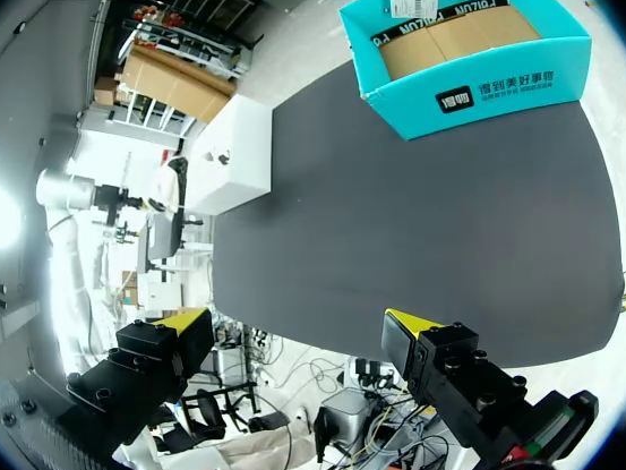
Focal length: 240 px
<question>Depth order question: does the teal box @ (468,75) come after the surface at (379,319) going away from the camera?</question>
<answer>no</answer>
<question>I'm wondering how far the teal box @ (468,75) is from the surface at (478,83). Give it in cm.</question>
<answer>Approximately 2.5 cm.</answer>
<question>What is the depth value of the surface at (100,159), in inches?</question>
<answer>Close to 121.9 in.</answer>
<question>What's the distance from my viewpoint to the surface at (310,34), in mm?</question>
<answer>The camera is 1872 mm from the surface at (310,34).</answer>
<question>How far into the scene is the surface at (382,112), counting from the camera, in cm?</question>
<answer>Its depth is about 32.5 cm.</answer>
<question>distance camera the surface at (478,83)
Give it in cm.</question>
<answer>The camera is 21.9 cm from the surface at (478,83).</answer>
